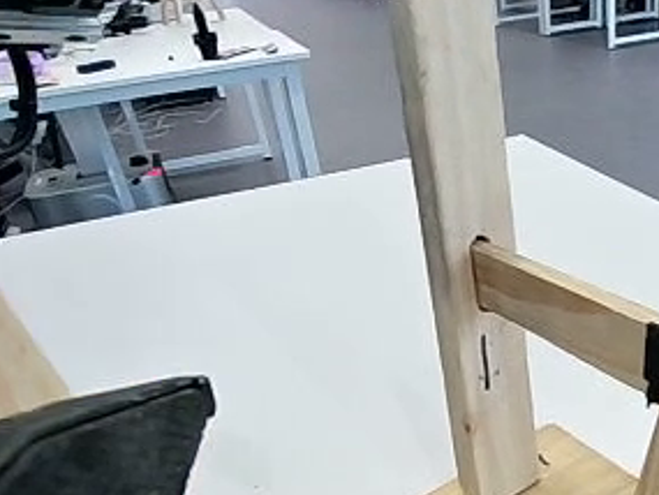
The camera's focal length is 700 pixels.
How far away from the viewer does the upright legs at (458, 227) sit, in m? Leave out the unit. 0.253
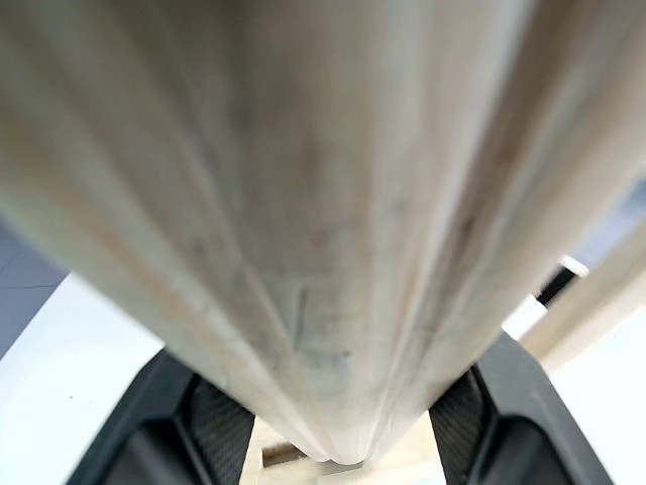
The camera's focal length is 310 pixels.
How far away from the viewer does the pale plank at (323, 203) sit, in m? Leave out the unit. 0.053
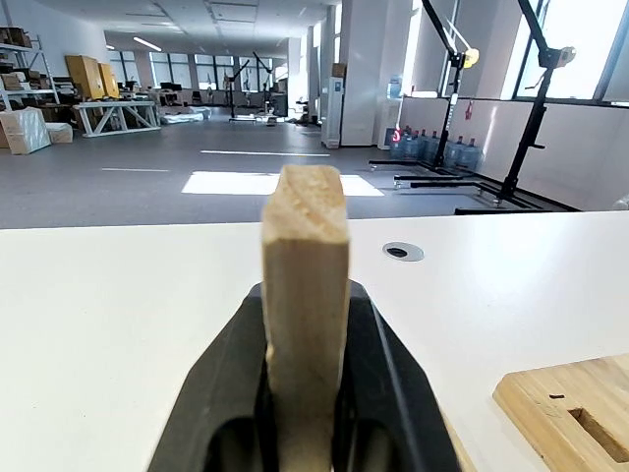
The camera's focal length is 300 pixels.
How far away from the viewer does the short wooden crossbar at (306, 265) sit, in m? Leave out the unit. 0.058
